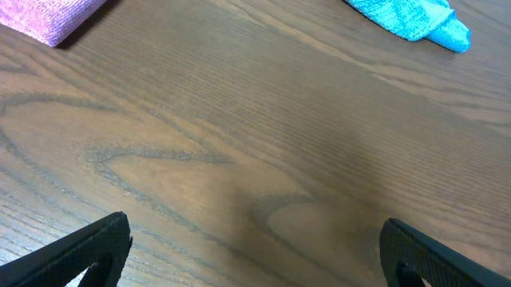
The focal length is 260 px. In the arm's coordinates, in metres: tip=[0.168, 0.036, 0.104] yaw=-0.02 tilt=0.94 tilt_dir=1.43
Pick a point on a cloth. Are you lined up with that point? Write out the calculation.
Cloth: pixel (46, 19)
Spot straight below the gripper: (227, 260)
Error right in the picture ≈ -0.179 m
Error up in the picture ≈ 0.192 m
Picture right, in the arm's axes = (cos(yaw), sin(yaw)) = (cos(-0.02), sin(-0.02)) = (1.000, -0.020)
Picture up, in the arm's axes = (-sin(yaw), cos(yaw)) = (0.020, 1.000)
Move = error right * picture right + error up * picture up = -0.179 * (1.000, -0.020) + 0.192 * (0.020, 1.000) = (-0.175, 0.196) m
Target = tip + move = (0.168, 0.036) + (-0.175, 0.196) = (-0.007, 0.232) m
Distance to move = sqrt((-0.175)^2 + 0.196^2) = 0.263 m
Lined up (within 0.02 m)? 0.263 >= 0.02, so no
